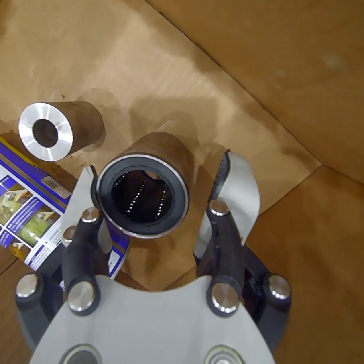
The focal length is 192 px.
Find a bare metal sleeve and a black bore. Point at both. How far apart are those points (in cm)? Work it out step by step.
Bare metal sleeve: at (58, 130), depth ≈ 11.8 cm
Black bore: at (144, 197), depth ≈ 12.3 cm
Offset across the image ≈ 6.8 cm
Depth offset = 12.3 - 11.8 = 0.5 cm
Total distance = √(offset across the image² + depth offset²) = √(6.8² + 0.5²) = 6.8 cm
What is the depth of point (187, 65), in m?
0.139
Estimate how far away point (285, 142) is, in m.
0.148
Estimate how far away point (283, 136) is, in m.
0.147
